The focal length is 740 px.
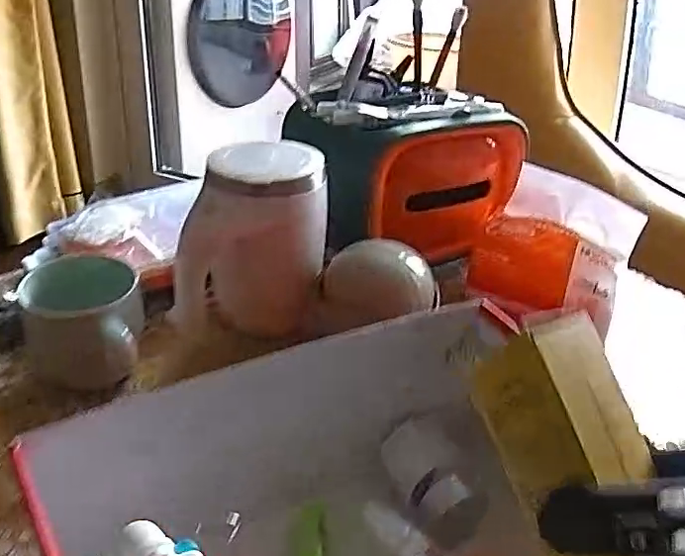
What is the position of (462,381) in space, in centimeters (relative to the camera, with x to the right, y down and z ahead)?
(7.4, 6.1, 44.8)

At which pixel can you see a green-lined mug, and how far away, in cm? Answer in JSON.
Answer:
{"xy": [81, 324], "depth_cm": 46.3}

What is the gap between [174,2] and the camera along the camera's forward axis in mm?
1805

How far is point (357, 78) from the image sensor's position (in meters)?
0.63

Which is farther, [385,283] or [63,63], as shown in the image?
[63,63]

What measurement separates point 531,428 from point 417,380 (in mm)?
225

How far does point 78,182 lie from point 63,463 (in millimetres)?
1543

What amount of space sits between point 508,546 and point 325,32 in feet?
8.14

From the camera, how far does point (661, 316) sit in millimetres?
643

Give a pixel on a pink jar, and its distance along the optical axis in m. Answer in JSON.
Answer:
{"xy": [257, 239], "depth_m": 0.523}

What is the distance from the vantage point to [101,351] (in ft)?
1.55

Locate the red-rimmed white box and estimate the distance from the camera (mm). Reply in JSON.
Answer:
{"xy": [208, 437], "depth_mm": 366}

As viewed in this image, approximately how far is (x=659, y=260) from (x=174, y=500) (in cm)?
84.4

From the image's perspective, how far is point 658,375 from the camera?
56.5cm

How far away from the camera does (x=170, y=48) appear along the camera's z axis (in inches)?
71.55

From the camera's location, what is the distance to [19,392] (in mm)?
502

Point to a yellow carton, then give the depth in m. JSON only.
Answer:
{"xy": [554, 408], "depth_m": 0.201}

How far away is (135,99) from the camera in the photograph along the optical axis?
1.74 metres

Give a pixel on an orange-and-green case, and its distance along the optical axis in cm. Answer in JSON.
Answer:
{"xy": [416, 180], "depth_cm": 60.4}

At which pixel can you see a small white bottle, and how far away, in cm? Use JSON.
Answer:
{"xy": [436, 477], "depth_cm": 40.3}

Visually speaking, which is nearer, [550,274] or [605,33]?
[550,274]

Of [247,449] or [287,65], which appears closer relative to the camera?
[247,449]

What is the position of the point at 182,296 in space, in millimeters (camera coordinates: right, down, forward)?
(-114, 12, 523)
